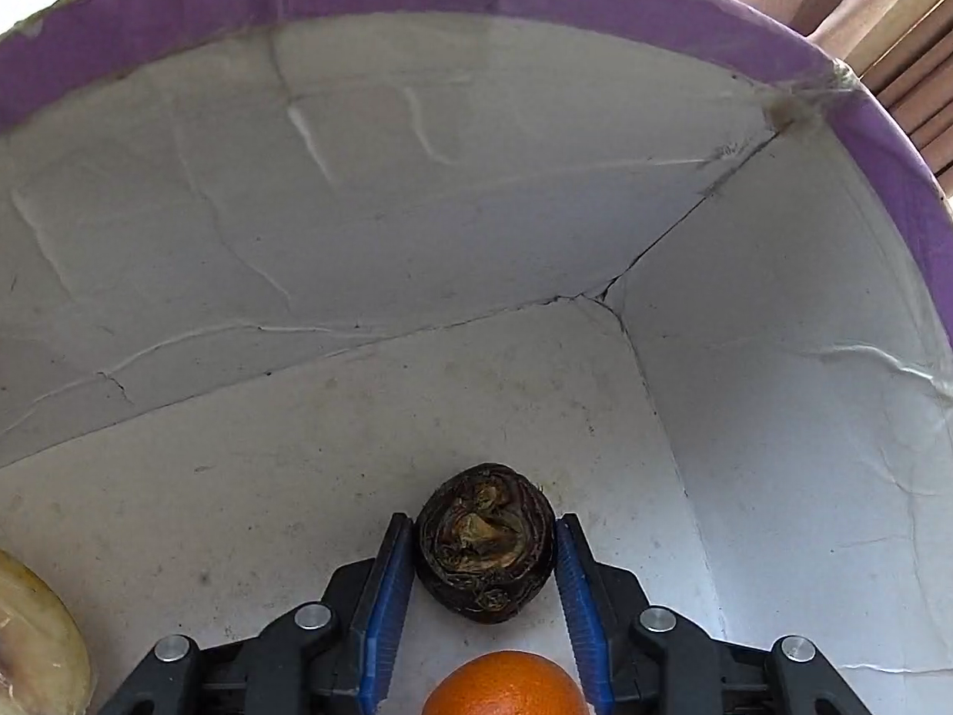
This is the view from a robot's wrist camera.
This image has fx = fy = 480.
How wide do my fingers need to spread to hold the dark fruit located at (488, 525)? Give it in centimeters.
3.5
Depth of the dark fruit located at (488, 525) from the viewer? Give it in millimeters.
109
